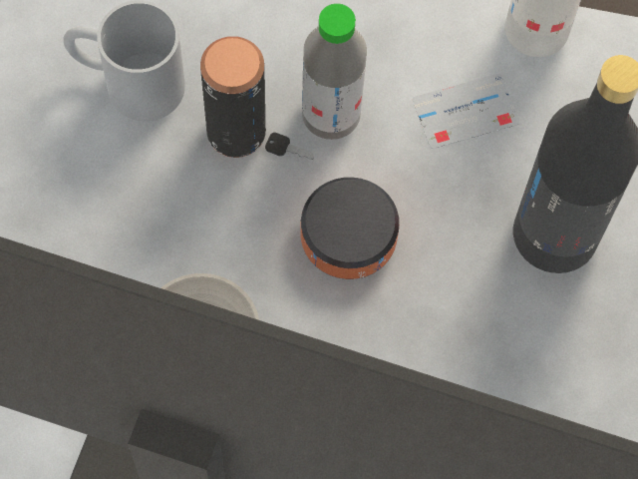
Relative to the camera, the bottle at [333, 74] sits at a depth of 1.35 meters.
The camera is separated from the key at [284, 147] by 1.46 meters.
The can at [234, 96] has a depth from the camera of 1.34 meters.
